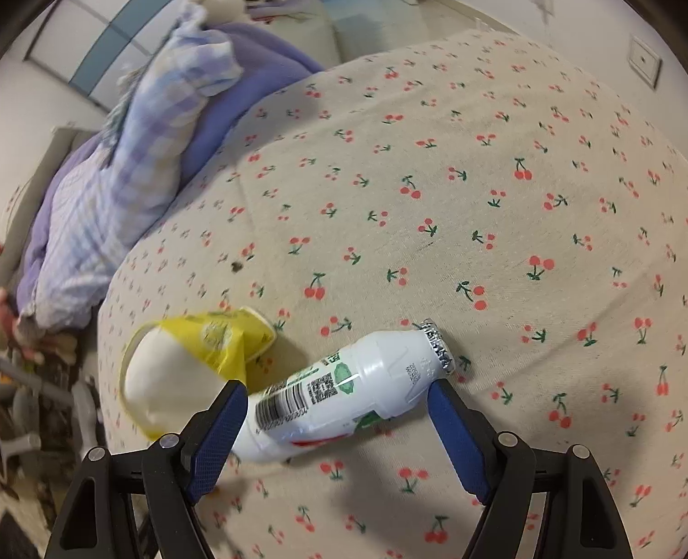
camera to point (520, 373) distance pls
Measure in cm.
11.1
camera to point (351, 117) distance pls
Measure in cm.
21.5
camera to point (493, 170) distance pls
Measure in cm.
15.3
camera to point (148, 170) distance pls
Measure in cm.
22.9
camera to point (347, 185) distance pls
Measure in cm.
19.1
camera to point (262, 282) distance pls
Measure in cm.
18.7
